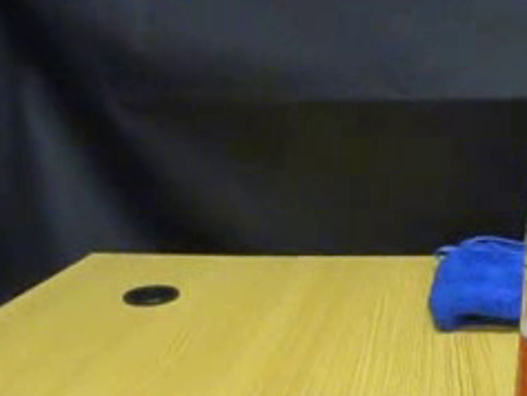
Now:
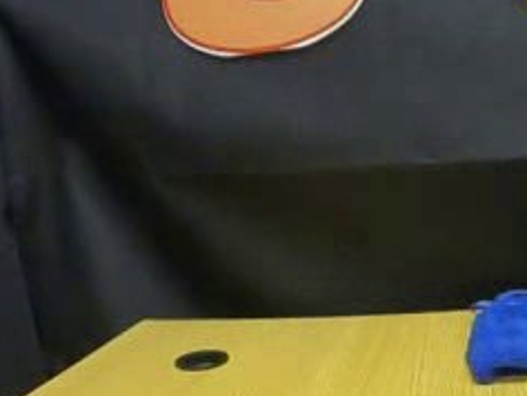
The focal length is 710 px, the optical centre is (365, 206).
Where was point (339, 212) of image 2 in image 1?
[301, 150]
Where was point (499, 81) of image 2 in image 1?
[477, 18]
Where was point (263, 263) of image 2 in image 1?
[220, 195]
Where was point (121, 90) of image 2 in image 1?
[83, 16]
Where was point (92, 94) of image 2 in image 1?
[53, 20]
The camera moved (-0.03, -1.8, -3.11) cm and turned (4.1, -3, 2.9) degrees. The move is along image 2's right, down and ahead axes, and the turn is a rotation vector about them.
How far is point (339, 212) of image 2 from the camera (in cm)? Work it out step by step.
Same point in image 1: (301, 150)
Lens distortion: too large to triangulate
Depth: about 74.5 cm
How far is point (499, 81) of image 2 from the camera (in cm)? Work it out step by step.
Same point in image 1: (477, 18)
Lens distortion: too large to triangulate
Depth: about 68.9 cm
